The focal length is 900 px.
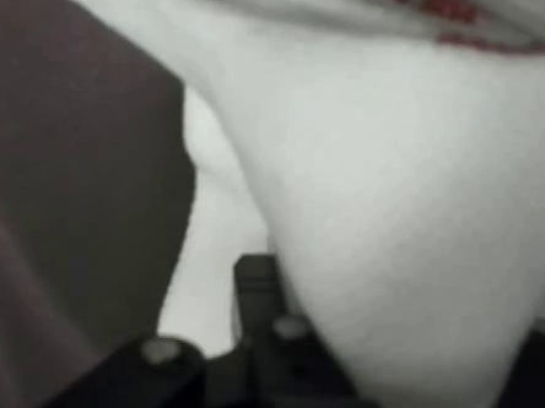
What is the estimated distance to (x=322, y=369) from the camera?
0.383 ft

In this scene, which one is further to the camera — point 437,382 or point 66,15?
point 66,15

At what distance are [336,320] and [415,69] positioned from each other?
0.119ft

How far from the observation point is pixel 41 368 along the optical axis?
0.20m

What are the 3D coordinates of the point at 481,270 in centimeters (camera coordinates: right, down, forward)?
(2.8, 0.9, 12.5)

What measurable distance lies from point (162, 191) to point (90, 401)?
0.280 feet

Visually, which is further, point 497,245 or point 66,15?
point 66,15

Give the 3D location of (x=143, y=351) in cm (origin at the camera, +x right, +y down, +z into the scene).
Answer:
(-1.8, 2.0, 12.1)

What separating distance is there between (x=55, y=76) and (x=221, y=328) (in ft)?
0.20

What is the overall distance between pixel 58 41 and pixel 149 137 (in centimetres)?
2.7

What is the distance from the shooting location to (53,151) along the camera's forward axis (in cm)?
18.7

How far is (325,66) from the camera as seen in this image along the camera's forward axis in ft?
0.42

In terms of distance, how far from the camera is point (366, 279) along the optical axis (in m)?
0.13

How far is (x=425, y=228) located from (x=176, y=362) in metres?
0.04

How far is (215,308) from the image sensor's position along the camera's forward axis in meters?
0.17

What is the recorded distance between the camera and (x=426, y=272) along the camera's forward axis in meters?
0.12

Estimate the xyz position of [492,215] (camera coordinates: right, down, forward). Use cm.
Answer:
(2.9, 0.1, 12.3)

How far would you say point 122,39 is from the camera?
174 millimetres

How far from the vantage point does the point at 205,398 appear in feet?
0.39

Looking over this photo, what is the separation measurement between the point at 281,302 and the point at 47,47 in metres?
0.08
